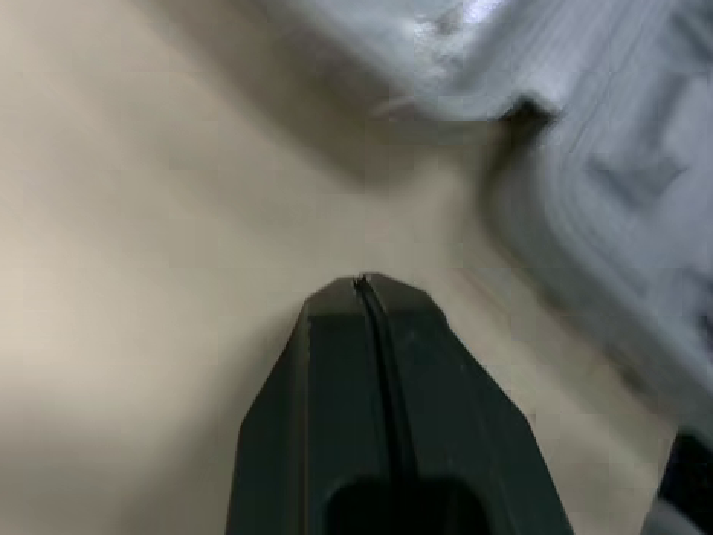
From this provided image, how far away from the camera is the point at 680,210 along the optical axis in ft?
0.463

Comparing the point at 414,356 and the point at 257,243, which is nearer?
the point at 414,356

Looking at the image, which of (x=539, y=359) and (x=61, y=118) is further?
(x=539, y=359)

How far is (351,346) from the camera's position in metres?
0.071

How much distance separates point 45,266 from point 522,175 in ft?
0.289

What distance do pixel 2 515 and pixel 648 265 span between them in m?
0.128

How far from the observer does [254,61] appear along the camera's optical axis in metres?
0.110

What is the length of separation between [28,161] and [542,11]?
0.334 ft

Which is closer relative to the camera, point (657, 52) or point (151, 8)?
point (151, 8)

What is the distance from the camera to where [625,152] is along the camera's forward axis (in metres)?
0.136

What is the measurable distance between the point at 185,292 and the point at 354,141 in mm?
43

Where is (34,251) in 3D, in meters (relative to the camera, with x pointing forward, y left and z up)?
(0.094, 0.052, 0.003)

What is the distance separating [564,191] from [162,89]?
80 millimetres

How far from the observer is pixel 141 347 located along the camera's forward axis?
0.320 ft

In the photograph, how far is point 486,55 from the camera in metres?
0.116

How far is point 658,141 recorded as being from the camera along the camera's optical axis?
14.2cm

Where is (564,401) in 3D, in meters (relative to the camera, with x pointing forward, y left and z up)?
(0.127, -0.042, -0.027)

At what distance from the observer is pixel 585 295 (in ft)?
0.411

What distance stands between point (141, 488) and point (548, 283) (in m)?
0.086

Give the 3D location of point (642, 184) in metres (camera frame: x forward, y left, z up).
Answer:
(0.138, -0.063, 0.019)

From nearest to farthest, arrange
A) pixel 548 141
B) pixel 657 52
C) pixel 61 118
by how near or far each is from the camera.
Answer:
pixel 61 118, pixel 548 141, pixel 657 52

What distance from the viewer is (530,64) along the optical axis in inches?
4.69

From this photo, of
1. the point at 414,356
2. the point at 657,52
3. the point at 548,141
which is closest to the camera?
the point at 414,356
